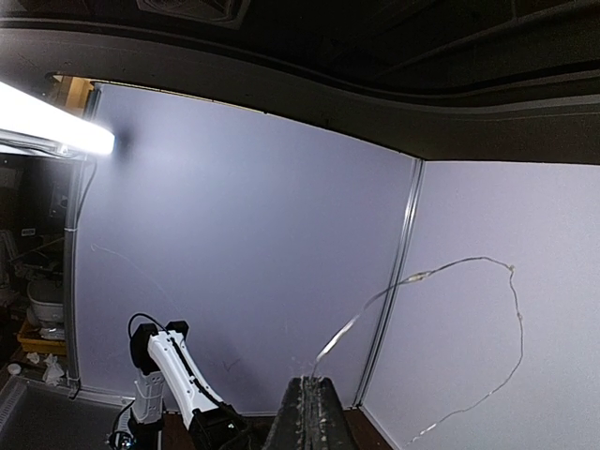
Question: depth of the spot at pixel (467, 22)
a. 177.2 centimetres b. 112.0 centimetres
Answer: a.

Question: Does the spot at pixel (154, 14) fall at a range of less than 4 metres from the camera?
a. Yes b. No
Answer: a.

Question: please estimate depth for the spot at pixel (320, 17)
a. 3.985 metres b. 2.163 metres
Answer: b.

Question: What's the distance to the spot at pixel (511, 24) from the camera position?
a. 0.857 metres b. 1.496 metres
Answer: b.

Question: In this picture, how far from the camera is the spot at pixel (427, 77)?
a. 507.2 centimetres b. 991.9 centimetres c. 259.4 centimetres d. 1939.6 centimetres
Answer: c.

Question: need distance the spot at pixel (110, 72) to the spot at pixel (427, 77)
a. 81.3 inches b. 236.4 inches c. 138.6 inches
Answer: c.

